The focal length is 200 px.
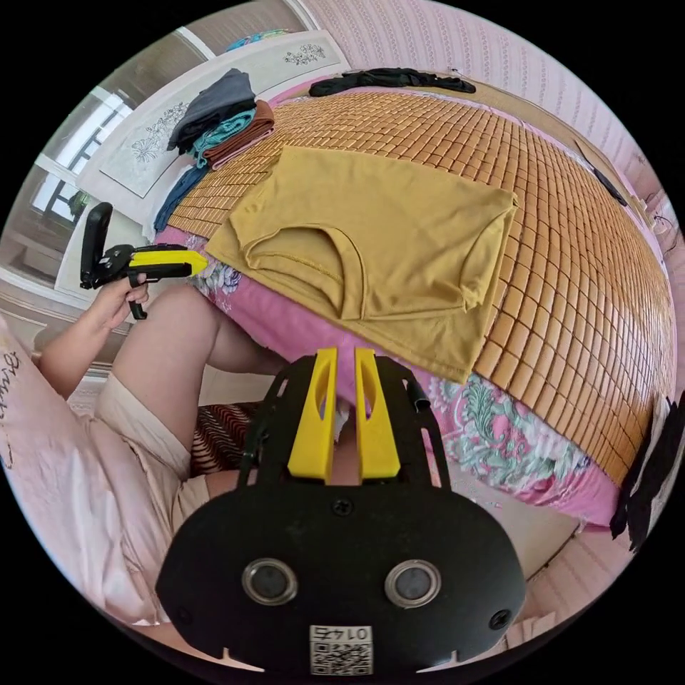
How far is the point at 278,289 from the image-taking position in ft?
0.863

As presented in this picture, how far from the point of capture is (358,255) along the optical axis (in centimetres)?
23.8

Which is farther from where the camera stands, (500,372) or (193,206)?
(193,206)

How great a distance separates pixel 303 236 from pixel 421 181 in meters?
0.211

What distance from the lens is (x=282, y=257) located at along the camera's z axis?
10.50 inches

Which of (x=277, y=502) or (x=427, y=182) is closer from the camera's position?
(x=277, y=502)

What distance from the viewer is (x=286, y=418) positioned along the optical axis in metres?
0.075

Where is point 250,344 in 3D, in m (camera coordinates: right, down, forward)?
(-0.260, -0.018, 0.524)

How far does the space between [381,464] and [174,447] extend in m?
0.353

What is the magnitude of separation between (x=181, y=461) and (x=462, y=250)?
1.684 ft

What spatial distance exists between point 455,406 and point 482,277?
148 millimetres

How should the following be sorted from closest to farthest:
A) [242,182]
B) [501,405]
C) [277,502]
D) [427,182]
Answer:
1. [277,502]
2. [501,405]
3. [427,182]
4. [242,182]

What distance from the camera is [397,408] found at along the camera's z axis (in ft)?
0.260

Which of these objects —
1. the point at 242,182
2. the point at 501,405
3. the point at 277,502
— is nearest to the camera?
the point at 277,502

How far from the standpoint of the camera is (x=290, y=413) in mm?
77

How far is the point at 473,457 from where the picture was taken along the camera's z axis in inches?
7.63

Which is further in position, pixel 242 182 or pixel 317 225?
pixel 242 182

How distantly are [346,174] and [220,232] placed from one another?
10.55 inches

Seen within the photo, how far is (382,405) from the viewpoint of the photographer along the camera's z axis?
81 millimetres

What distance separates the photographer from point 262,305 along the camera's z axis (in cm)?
27.8

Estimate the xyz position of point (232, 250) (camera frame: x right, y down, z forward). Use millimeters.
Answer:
(-200, -181, 302)

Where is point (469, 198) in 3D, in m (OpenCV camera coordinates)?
(0.190, -0.231, 0.215)

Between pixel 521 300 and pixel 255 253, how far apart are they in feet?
1.258
